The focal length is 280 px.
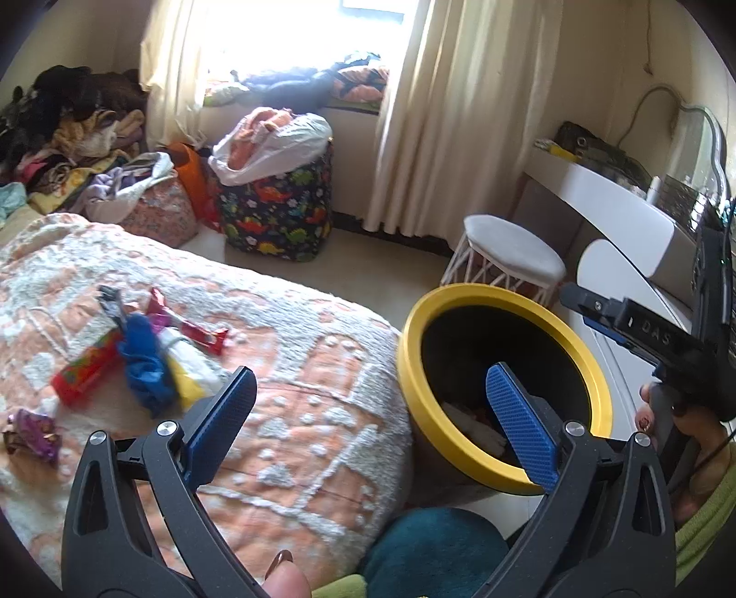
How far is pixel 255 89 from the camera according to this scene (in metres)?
1.127

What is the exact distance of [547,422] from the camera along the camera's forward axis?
0.224 feet

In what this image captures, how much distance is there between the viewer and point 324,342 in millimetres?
272

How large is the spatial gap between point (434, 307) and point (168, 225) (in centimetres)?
128.6

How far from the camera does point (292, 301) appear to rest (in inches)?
11.96

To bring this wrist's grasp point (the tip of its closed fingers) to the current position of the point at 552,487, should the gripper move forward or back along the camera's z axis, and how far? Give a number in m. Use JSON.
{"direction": "back", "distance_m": 0.082}

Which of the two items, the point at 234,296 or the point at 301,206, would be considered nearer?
the point at 234,296

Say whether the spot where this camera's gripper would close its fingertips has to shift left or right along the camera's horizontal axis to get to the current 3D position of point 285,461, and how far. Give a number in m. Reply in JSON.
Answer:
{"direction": "left", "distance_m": 0.058}

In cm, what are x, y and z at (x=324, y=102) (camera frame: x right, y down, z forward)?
(-20.2, -90.9, 112.1)

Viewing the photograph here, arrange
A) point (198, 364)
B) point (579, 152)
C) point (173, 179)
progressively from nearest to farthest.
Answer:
point (198, 364) → point (579, 152) → point (173, 179)

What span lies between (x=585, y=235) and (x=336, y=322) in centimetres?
143.1

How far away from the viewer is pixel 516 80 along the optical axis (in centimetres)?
79.5

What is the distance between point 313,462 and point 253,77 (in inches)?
69.79

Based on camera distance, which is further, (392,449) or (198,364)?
(392,449)

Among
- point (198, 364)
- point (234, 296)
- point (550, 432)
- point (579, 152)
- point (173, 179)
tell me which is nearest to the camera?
point (550, 432)

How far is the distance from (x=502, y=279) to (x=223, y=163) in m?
1.025

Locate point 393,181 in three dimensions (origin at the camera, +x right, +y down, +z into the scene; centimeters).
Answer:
(11.5, -49.4, 117.9)

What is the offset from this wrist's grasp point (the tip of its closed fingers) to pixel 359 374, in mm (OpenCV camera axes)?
(-7, 40, 124)

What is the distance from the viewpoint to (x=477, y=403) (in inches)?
16.70

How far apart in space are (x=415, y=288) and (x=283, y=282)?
3.153 ft

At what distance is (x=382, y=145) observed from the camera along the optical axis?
3.546ft

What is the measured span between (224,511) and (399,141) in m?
1.237

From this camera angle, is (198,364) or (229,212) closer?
(198,364)

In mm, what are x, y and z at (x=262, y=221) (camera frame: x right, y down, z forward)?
(-419, -285, 1060)

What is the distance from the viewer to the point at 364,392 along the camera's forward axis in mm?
241

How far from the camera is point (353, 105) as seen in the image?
3.709ft

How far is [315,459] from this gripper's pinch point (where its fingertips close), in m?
0.108
